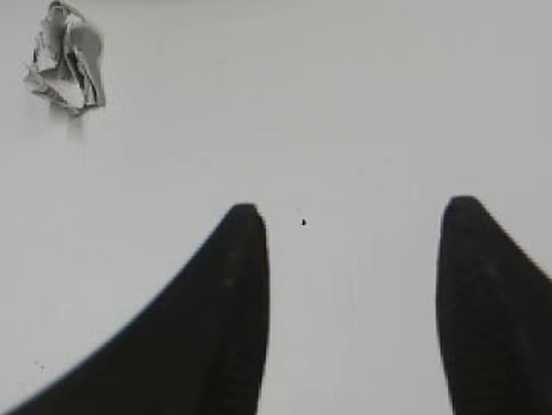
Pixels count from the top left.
Does the paper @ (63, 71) appear on the left or right relative to the tool tip?
The paper is positioned to the gripper's left.
